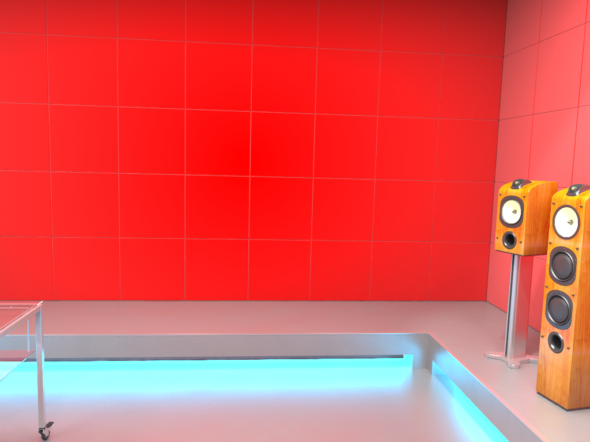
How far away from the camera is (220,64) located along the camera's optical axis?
3881mm

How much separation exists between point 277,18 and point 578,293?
9.26 feet

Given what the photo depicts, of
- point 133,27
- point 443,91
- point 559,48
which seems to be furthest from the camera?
point 443,91

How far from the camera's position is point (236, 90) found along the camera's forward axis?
3911 mm

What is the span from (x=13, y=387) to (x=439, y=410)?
248 cm

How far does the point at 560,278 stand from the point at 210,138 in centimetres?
261

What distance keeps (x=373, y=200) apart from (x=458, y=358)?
1527 mm

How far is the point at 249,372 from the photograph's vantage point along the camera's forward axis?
3.32m

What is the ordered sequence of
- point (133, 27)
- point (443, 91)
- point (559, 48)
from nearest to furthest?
point (559, 48) < point (133, 27) < point (443, 91)

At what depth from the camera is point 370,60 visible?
3.98m

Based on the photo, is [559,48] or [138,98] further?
[138,98]

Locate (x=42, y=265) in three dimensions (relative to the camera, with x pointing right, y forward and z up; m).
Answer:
(-1.94, 3.93, -0.34)

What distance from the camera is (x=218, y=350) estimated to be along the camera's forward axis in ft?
10.9

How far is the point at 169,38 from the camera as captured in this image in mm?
3823

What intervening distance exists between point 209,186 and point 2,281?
1.74 meters

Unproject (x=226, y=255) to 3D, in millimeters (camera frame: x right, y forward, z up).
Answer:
(-542, 4053, -276)

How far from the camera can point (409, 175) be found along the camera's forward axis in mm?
4116

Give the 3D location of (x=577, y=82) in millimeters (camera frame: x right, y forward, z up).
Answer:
(1745, 3156, 859)

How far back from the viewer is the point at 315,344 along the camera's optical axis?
3369 millimetres

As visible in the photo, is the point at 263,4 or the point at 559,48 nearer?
the point at 559,48

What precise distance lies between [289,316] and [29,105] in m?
2.48

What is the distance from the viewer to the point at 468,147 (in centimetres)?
414

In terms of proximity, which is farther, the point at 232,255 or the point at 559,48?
the point at 232,255
